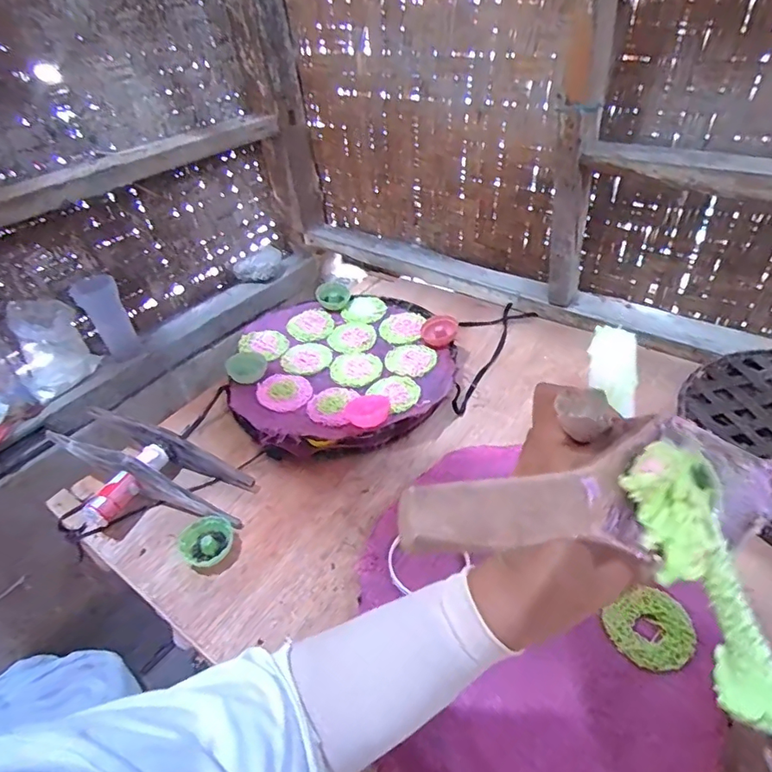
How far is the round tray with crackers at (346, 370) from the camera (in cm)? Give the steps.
Edges: (226, 392), (457, 364)
True size ≈ 37.7 cm
Size in pixels = √((457 − 226)² + (392 − 364)²) = 233 px
Focal length ≈ 500 px
Distance = focal length × true size ÷ size in pixels = 500 × 37.7 ÷ 233 = 80.9 cm
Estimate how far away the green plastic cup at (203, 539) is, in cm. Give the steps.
Edges: (177, 541), (234, 541)
True size ≈ 6.9 cm
Size in pixels = 234 − 177 = 57 px
Distance = focal length × true size ÷ size in pixels = 500 × 6.9 ÷ 57 = 60.5 cm
